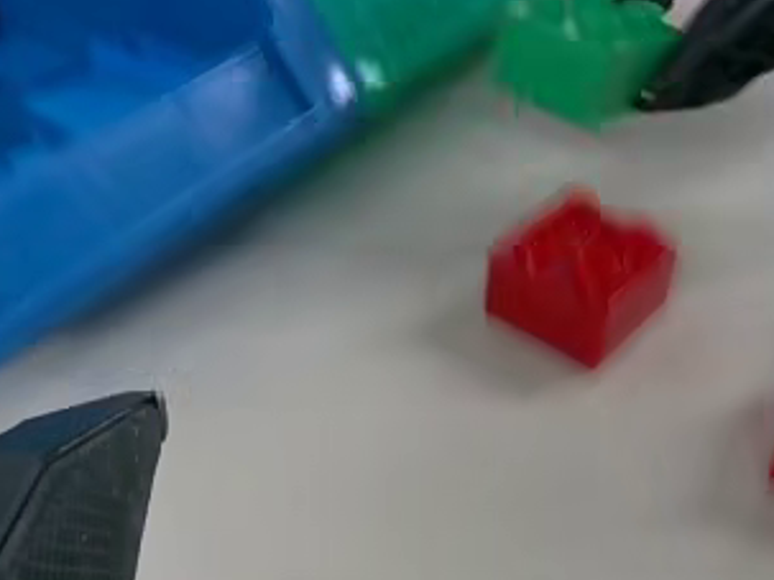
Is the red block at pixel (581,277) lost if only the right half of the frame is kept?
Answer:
No
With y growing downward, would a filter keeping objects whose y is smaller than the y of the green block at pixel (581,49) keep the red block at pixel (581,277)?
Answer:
No
